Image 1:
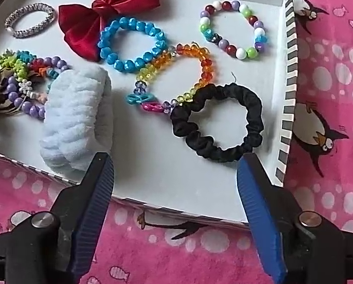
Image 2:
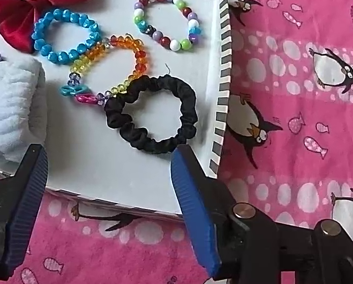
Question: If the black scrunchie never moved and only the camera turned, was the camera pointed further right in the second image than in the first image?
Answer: Yes.

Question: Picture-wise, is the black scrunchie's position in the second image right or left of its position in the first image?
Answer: Left.

